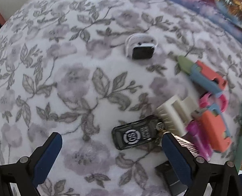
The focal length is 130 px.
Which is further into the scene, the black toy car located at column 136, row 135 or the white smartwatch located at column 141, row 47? the white smartwatch
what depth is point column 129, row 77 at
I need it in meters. ~0.198 meters
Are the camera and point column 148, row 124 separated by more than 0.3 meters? no
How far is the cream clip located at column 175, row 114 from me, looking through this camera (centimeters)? ~15.1 centimeters
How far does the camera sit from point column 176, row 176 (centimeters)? ~12.8 centimeters
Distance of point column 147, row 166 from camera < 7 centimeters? no
